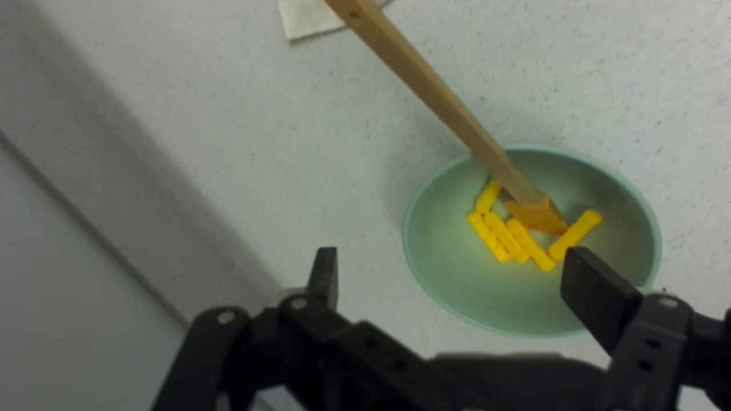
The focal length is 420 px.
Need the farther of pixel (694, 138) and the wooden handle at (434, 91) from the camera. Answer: Pixel (694, 138).
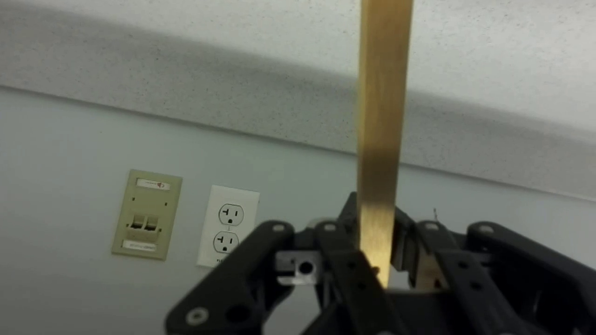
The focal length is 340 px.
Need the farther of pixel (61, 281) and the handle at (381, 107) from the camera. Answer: Pixel (61, 281).
